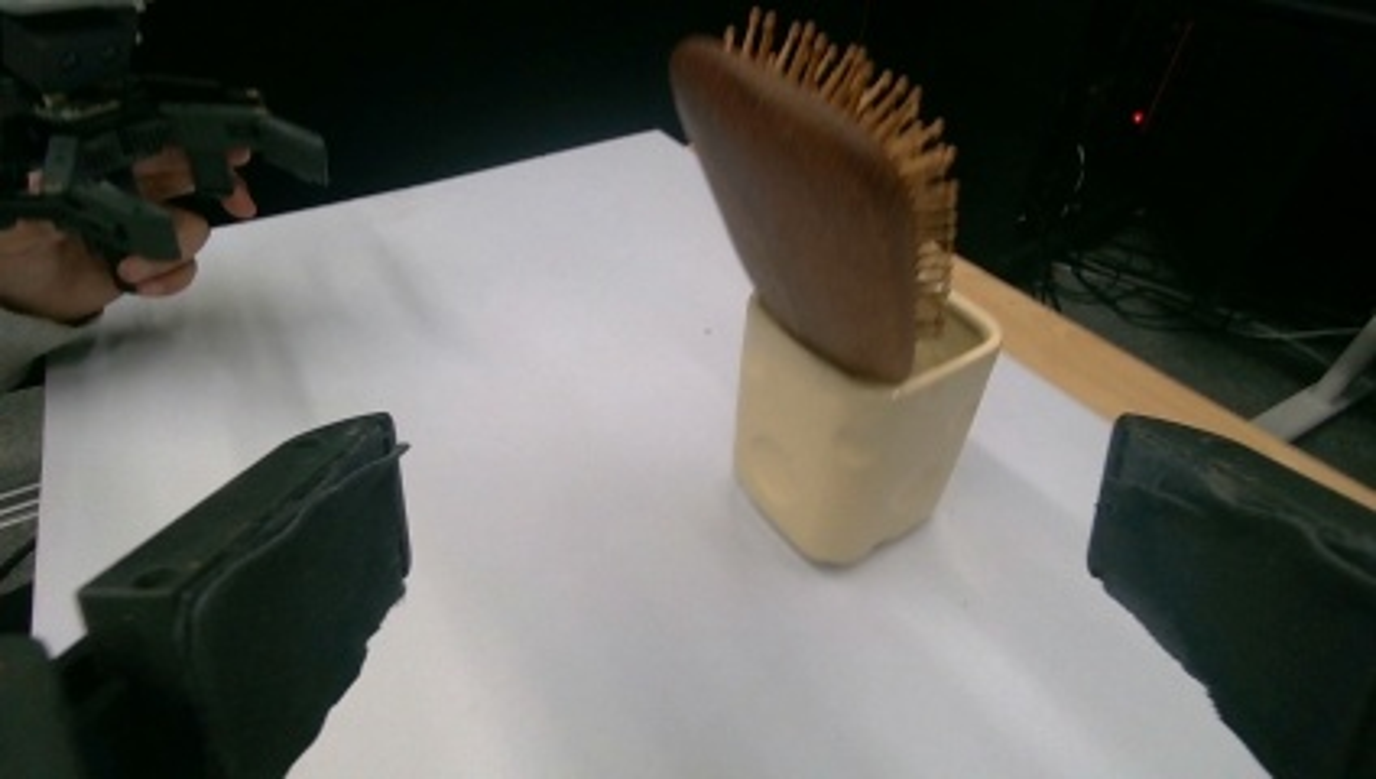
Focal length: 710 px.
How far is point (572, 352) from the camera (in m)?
0.435
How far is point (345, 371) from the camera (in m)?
0.416
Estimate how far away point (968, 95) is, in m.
1.491
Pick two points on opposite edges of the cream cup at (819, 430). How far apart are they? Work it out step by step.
Real size: about 9.9 cm
Endpoints: (735, 430), (968, 430)
Apparent size = 968 - 735 = 233 px
